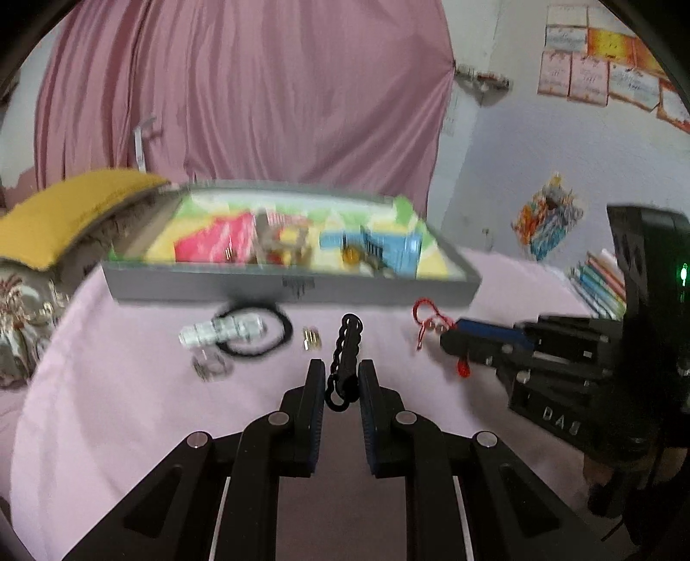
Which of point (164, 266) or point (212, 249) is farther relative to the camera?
point (212, 249)

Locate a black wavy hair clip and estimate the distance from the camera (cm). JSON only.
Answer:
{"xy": [345, 354], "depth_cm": 12.5}

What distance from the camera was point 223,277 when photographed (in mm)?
172

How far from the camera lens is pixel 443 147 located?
48.07 inches

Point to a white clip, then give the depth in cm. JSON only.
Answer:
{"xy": [220, 332], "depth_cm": 16.1}

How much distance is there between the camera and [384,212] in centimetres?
41.9

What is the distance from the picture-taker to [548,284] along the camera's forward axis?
384mm

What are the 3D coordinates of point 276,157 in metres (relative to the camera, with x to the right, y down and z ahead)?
(-0.310, -0.689, 1.122)

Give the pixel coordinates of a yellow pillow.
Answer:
(65, 212)

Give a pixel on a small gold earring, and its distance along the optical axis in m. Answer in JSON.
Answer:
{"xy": [312, 339], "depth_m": 0.182}

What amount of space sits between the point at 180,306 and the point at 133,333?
0.045 meters

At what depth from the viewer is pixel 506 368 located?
0.114 meters

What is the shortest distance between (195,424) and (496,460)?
137 mm

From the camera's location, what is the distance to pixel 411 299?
226mm

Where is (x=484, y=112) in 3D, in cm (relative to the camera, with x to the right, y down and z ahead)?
(80.9, -106.0, 105.2)

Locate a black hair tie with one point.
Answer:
(286, 329)

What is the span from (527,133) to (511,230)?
500 millimetres

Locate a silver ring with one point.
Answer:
[209,367]

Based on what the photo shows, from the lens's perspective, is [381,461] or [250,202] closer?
[381,461]

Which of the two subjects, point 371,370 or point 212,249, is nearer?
point 371,370

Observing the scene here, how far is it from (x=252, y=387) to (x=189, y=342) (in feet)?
0.171

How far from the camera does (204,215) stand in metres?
0.309

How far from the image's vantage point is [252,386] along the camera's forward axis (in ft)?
0.475
